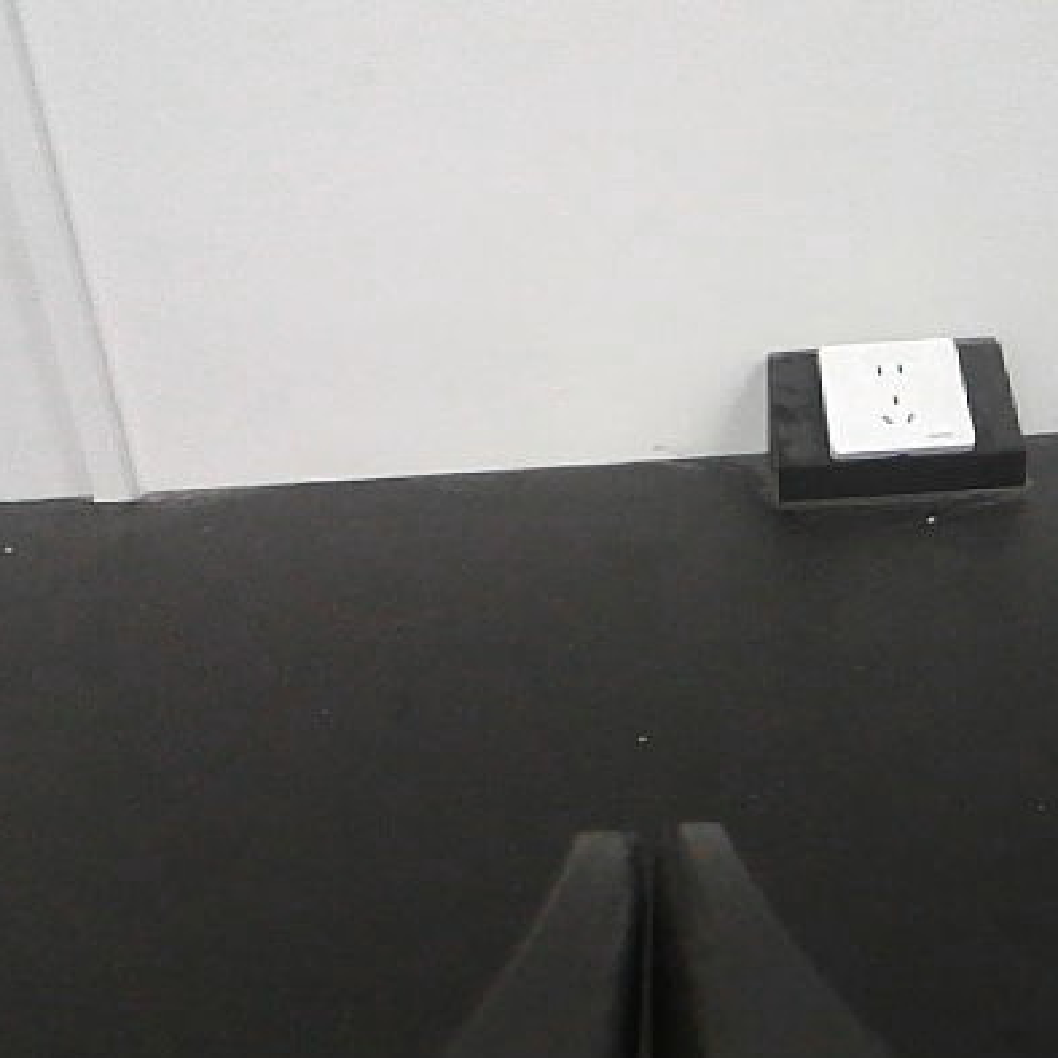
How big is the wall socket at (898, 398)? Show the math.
Real span ≈ 8.4 cm
Edge pixels: (824, 403), (964, 394)
Span in the image = √((964 - 824)² + (403 - 394)²) = 140 px
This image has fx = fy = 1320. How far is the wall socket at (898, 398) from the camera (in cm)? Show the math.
Depth = focal length × real span / span in the image = 1320 × 8.4 / 140 = 79.2 cm
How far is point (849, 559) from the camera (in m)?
0.708
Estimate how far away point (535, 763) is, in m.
0.548
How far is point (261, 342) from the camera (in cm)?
83.3
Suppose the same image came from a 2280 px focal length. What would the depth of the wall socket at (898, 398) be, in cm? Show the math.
Depth = focal length × real span / span in the image = 2280 × 8.4 / 140 = 136.8 cm
